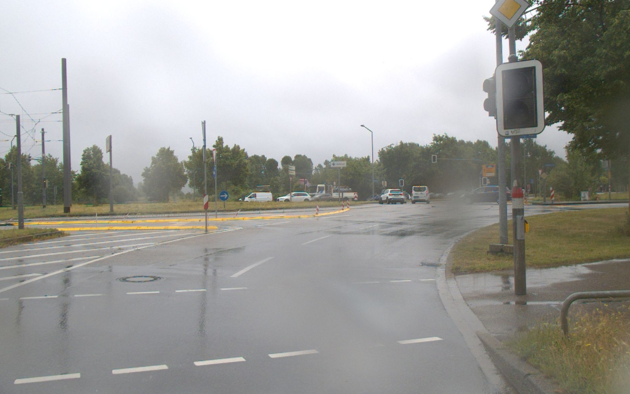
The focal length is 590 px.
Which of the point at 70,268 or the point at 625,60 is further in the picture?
the point at 625,60

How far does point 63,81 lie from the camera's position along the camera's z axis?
34042 millimetres

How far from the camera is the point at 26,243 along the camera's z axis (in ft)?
53.3

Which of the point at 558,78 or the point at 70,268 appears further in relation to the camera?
the point at 558,78

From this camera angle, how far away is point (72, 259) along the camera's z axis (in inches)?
498

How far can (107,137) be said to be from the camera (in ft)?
106

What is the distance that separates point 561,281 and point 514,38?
12.3 feet

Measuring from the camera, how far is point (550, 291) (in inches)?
338

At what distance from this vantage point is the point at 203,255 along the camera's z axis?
2071 centimetres

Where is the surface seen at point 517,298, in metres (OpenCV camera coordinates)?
(2.81, 1.34, 8.25)

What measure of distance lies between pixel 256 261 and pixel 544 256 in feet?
19.2

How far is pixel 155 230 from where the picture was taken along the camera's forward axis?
2102 cm

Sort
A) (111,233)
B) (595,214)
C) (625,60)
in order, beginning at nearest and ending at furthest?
(625,60)
(111,233)
(595,214)

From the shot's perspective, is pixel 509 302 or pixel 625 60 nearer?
pixel 509 302

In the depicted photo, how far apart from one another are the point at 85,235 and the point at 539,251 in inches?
537

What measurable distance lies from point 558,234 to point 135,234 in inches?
524

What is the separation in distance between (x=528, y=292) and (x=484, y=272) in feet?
7.83

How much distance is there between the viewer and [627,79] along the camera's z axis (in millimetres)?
15405

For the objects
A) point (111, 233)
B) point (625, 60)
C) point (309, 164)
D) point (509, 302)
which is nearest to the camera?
point (509, 302)

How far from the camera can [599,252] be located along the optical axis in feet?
41.8

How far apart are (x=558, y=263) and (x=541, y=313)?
199 inches

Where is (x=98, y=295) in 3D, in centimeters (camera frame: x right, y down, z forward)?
(-306, 133, 834)

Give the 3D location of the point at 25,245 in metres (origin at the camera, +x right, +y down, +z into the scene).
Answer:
(-7.69, 1.22, 15.62)
